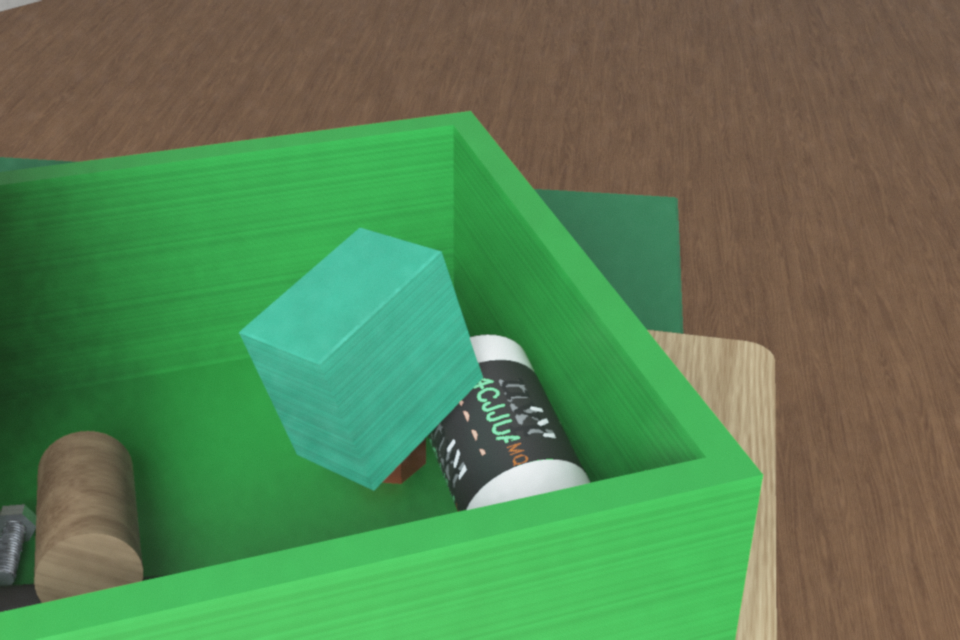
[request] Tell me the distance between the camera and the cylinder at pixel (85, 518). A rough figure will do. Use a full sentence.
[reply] The cylinder at pixel (85, 518) has a depth from the camera of 48cm.
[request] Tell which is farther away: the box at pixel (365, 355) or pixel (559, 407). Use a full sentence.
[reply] Seen from the camera, of the box at pixel (365, 355) and pixel (559, 407) the further one is pixel (559, 407).
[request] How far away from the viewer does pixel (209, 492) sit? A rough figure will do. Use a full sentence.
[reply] Pixel (209, 492) has a depth from the camera of 58cm.
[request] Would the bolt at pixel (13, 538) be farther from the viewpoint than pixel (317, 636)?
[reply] Yes
